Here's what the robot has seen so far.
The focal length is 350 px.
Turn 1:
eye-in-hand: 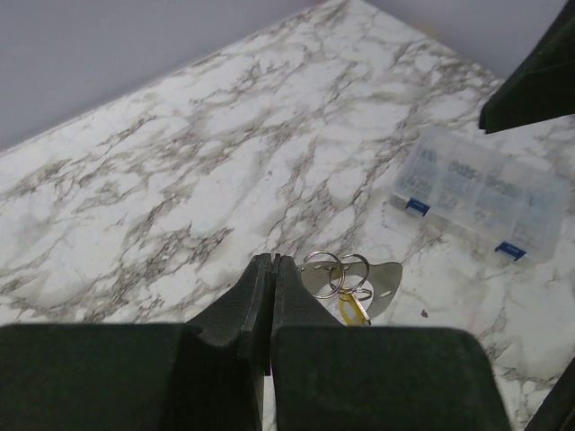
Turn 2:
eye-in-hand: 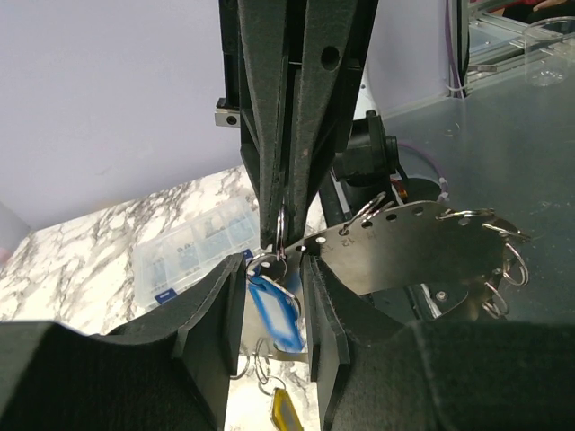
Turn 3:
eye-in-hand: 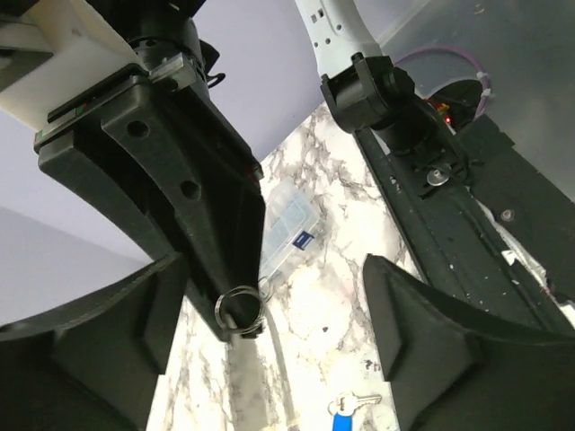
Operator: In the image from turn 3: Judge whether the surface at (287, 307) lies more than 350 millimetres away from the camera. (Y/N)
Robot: Y
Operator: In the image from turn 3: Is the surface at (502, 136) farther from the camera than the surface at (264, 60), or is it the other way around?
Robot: the surface at (264, 60)
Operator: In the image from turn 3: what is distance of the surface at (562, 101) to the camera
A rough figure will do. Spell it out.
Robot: three hundred fifty-nine millimetres
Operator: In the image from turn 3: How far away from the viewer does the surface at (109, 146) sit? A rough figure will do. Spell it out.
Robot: one hundred fifty-three millimetres
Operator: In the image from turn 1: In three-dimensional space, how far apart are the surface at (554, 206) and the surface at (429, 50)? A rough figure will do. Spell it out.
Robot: three hundred eighty-seven millimetres
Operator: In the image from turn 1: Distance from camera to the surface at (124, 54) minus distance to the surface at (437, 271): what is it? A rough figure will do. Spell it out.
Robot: one hundred twenty-six millimetres
